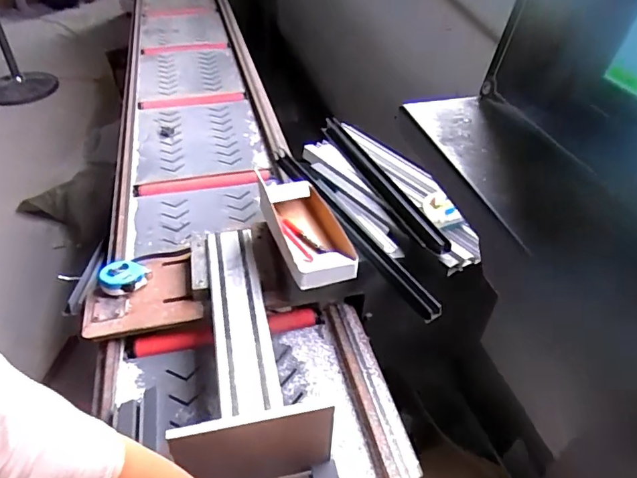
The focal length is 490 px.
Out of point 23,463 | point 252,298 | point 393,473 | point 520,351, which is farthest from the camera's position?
point 520,351

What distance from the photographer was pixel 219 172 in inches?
46.77

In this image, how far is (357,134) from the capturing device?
1.08m

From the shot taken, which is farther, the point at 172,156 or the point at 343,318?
the point at 172,156

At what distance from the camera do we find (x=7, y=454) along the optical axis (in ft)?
0.83

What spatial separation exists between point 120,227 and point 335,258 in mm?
520

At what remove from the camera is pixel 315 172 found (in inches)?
37.62

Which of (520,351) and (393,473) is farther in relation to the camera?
(520,351)

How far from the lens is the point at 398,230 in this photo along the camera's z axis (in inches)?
32.25

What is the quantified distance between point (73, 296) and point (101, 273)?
2.78 inches

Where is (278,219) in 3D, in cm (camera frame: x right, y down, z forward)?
(-6.6, -3.2, 80.4)

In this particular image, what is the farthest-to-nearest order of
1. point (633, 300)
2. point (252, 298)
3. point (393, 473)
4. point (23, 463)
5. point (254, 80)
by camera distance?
point (254, 80), point (633, 300), point (252, 298), point (393, 473), point (23, 463)

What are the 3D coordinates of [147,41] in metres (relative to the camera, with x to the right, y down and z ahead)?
(-0.712, -0.822, 1.989)

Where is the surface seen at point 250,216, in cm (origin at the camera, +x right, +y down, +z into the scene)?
(-14.7, -4.9, 104.7)

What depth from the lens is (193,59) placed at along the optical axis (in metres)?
1.68

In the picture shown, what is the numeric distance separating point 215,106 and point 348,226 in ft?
2.77

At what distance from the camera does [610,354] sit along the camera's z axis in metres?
1.01

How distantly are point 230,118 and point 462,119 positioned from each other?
1.13 m

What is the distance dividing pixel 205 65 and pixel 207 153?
59.0 centimetres

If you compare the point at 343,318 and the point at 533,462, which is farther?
the point at 533,462

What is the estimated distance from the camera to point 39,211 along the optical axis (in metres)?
2.10

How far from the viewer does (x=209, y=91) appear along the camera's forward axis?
157.3 centimetres

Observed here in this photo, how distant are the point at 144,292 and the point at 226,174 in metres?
0.44
